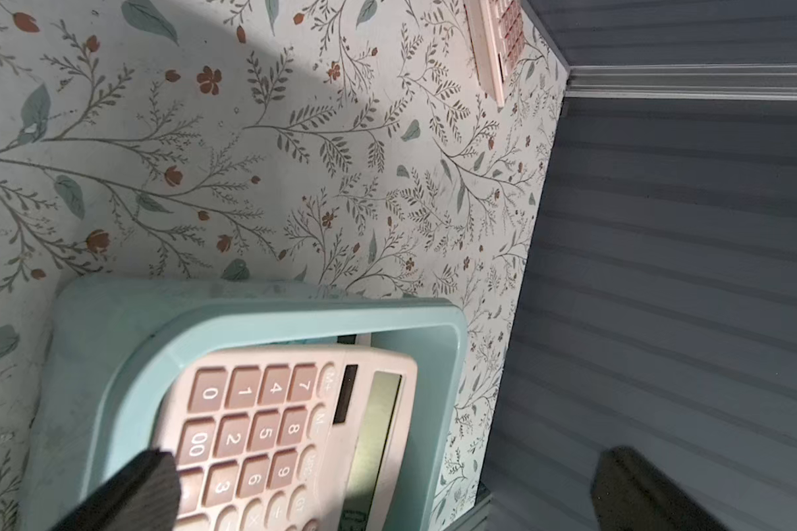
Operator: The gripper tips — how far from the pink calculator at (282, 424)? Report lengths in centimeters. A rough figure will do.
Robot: The distance from the fingertips to the pink calculator at (282, 424) is 14 cm.
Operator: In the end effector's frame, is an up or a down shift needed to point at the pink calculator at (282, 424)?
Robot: To aim directly at the pink calculator at (282, 424), the end effector must shift, in its own frame, down.
